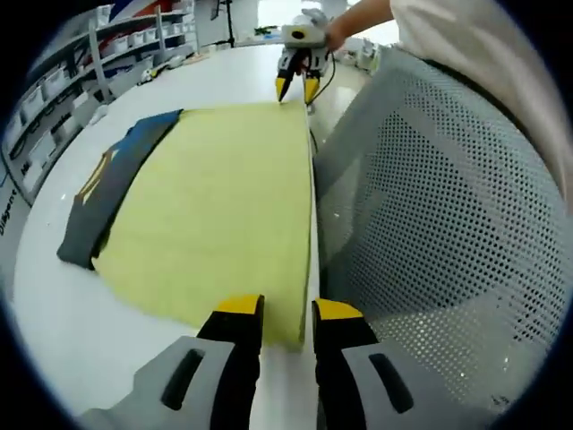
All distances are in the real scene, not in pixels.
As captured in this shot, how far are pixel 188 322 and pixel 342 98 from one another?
302.6 centimetres

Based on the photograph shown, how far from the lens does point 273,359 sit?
0.359 ft

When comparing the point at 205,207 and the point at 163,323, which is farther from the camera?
the point at 205,207

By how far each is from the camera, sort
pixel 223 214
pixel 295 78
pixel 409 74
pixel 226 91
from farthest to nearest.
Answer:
pixel 295 78
pixel 226 91
pixel 223 214
pixel 409 74

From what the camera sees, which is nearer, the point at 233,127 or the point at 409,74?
the point at 409,74

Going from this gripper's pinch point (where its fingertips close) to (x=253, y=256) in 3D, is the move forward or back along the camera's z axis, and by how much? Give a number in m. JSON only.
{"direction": "forward", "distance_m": 0.032}

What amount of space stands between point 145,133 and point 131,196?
0.178m

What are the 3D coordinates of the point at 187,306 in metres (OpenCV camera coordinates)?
(-0.085, 0.077, 0.127)

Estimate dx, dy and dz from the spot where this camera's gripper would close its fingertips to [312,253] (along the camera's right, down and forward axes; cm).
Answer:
(2.2, -1.6, 3.7)

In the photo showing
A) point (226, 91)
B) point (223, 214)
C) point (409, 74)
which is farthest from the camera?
point (226, 91)

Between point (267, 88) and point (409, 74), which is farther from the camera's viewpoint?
point (267, 88)

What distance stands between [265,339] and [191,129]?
0.324 m

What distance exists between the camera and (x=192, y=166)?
219 millimetres

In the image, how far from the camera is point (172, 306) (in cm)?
12.5

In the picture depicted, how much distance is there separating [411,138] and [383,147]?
2.8 cm

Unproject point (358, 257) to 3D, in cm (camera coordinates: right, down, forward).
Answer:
(5.4, 3.4, 14.0)

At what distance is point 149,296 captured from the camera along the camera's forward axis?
12.7 centimetres

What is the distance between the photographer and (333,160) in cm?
20.2

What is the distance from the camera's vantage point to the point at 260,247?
161 mm

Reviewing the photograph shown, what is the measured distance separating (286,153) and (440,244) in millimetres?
198

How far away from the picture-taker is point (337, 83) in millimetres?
2812

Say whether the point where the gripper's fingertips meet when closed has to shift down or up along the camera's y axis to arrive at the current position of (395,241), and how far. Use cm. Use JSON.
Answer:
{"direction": "up", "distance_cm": 3.2}

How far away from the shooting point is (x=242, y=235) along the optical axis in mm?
167

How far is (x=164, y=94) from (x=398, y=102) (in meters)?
0.690

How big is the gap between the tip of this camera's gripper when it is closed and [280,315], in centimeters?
2.7

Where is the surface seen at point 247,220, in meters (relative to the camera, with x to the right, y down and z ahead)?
(-0.040, 0.006, 0.175)

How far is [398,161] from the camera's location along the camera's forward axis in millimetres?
119
